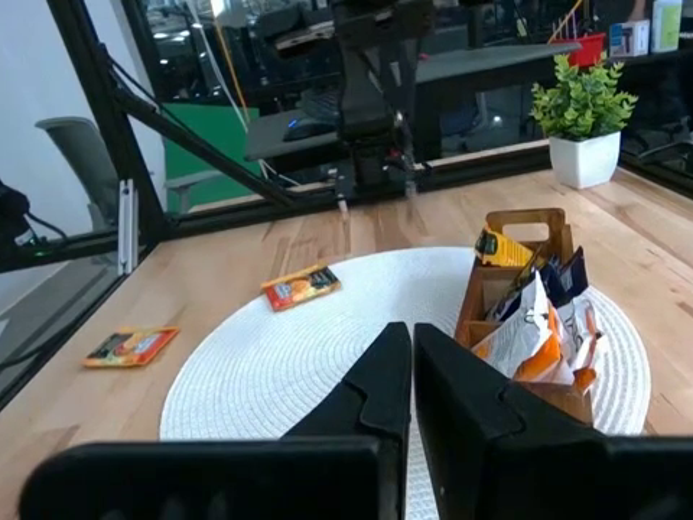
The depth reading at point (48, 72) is 2.950 meters.
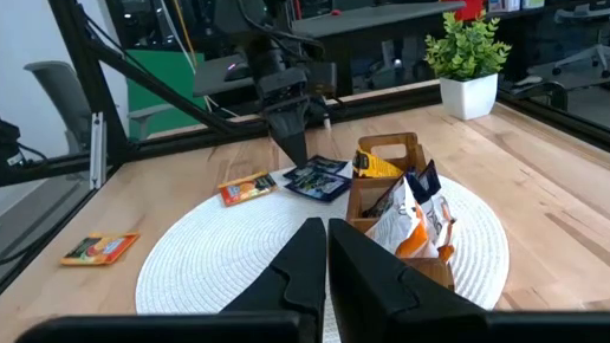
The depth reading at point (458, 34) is 0.604 meters.
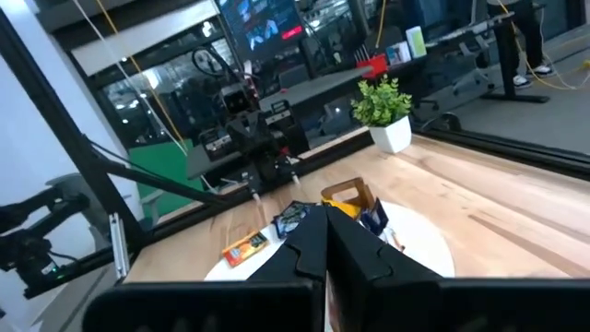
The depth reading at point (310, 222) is 0.089 meters.
